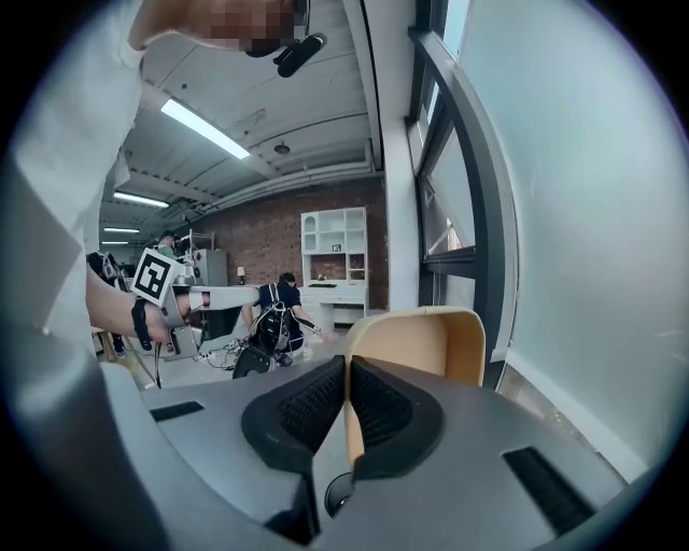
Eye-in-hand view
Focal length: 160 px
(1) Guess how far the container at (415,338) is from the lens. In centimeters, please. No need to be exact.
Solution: Somewhere near 13 cm.
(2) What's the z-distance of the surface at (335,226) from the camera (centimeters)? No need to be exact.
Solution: Approximately 234 cm.
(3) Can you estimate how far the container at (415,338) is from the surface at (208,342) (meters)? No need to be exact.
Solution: 2.80 m
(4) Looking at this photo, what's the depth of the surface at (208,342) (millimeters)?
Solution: I'd say 1816 mm.
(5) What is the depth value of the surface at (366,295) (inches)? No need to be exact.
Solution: I'd say 81 in.
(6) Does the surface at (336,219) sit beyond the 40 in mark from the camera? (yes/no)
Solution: yes
